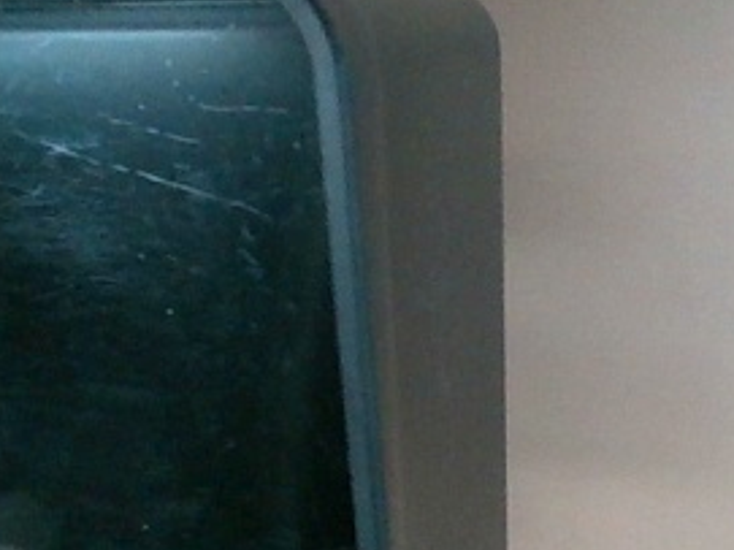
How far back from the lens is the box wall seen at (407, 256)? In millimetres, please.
133 millimetres.
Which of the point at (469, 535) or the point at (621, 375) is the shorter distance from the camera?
The point at (469, 535).
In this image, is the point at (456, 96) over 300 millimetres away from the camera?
Nope.
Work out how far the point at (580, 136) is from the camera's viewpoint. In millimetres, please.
357 millimetres.
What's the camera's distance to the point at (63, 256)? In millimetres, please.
229 millimetres.
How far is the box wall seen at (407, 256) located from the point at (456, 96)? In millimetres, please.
37 millimetres.
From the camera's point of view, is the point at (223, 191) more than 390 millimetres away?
Nope.
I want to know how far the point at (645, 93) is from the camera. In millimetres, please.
343 millimetres.
